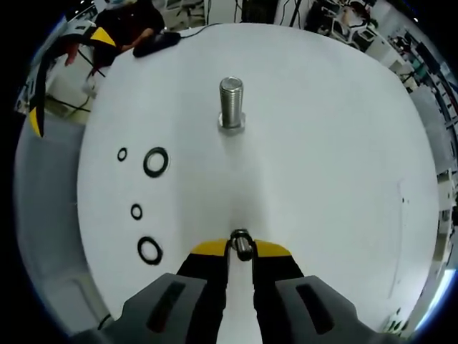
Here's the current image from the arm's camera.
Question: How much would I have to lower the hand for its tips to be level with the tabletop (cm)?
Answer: The tool tip's height over the tabletop is 1.7 centimetres.

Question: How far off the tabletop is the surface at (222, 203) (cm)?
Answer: Relative to the tabletop, the height of the surface at (222, 203) is 0.0 centimetres.

